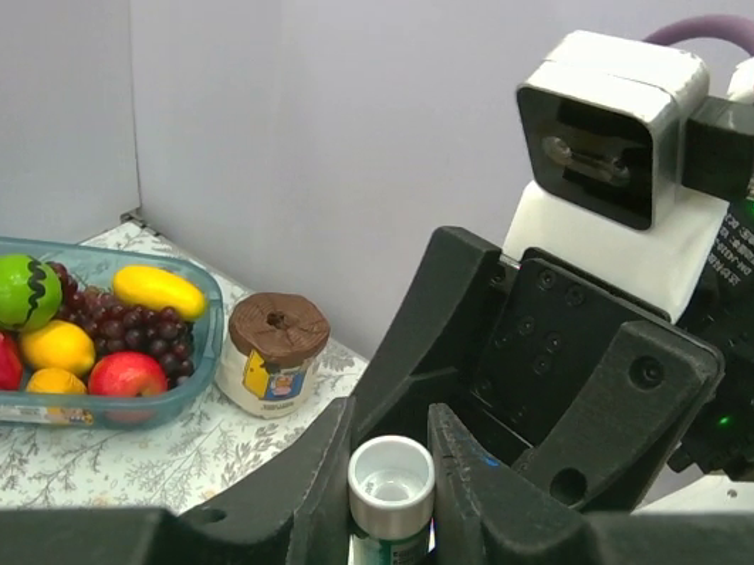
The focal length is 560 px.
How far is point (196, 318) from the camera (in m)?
0.69
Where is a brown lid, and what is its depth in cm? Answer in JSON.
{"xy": [277, 325], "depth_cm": 65.3}
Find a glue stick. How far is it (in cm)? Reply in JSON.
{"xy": [391, 469], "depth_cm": 12.3}
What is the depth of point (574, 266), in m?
0.17
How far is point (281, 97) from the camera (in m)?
0.69
